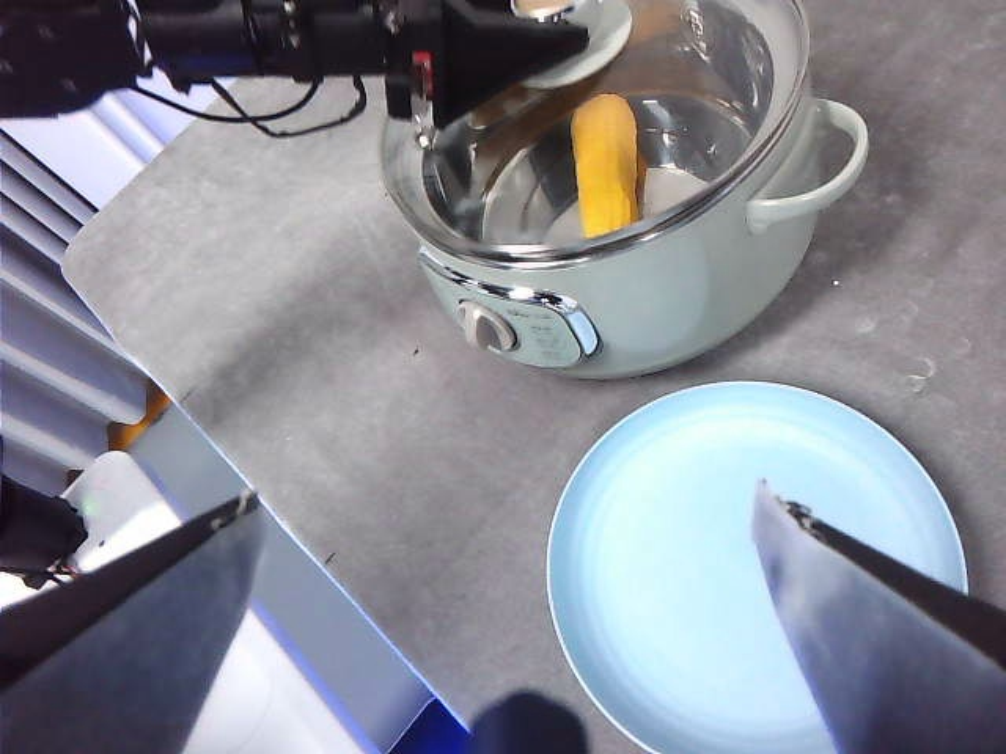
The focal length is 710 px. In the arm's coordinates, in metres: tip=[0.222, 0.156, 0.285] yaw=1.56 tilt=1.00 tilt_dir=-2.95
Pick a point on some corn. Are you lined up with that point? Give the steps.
Corn: pixel (609, 165)
Spot straight below the gripper: (675, 724)
Gap right in the image ≈ 0.006 m, ignoring height (the point only appears left of the landing spot because of the viewpoint)
Gap up in the image ≈ 0.302 m
Image right, in the arm's axes = (cos(yaw), sin(yaw)) = (cos(1.56), sin(1.56)) = (0.011, 1.000)
Image up, in the arm's axes = (-sin(yaw), cos(yaw)) = (-1.000, 0.011)
Move = gap right * image right + gap up * image up = 0.006 * (0.011, 1.000) + 0.302 * (-1.000, 0.011) = (-0.302, 0.009) m
Target = tip + move = (0.222, 0.156) + (-0.302, 0.009) = (-0.080, 0.165) m
Distance to move = sqrt((-0.302)^2 + 0.009^2) = 0.302 m
Lined up (within 0.02 m)? 0.302 >= 0.02, so no
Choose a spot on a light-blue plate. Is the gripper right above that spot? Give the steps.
Light-blue plate: pixel (676, 647)
Spot straight below the gripper: (675, 724)
Gap right in the image ≈ 0.005 m
Gap up in the image ≈ 0.035 m
Image right, in the arm's axes = (cos(yaw), sin(yaw)) = (cos(1.56), sin(1.56)) = (0.011, 1.000)
Image up, in the arm's axes = (-sin(yaw), cos(yaw)) = (-1.000, 0.011)
Move = gap right * image right + gap up * image up = 0.005 * (0.011, 1.000) + 0.035 * (-1.000, 0.011) = (-0.035, 0.005) m
Target = tip + move = (0.222, 0.156) + (-0.035, 0.005) = (0.187, 0.161) m
Distance to move = sqrt((-0.035)^2 + 0.005^2) = 0.035 m
Lined up (within 0.02 m)? 0.035 >= 0.02, so no
